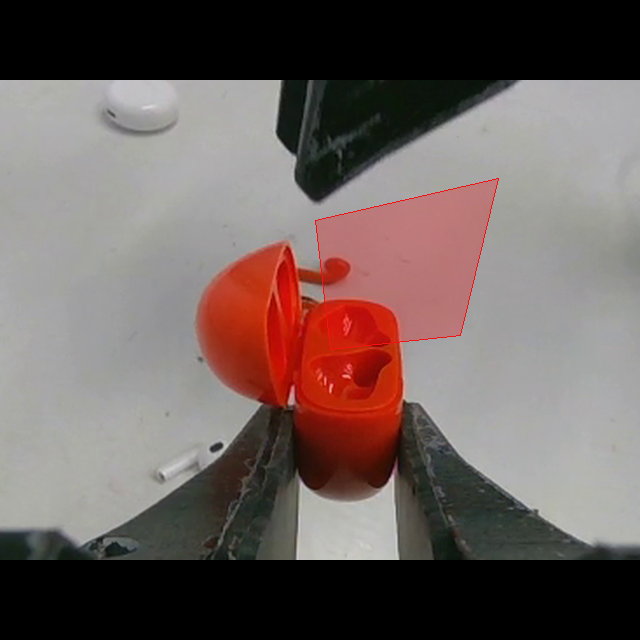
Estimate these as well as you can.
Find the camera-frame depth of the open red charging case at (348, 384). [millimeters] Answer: Approx. 128 mm.
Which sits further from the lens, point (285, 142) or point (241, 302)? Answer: Point (285, 142).
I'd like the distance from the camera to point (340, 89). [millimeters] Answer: Approx. 212 mm.
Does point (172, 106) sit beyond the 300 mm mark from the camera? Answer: Yes.
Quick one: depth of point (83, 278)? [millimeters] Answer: Approx. 365 mm.
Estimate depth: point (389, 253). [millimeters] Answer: Approx. 413 mm.
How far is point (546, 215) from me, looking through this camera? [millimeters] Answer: Approx. 463 mm.
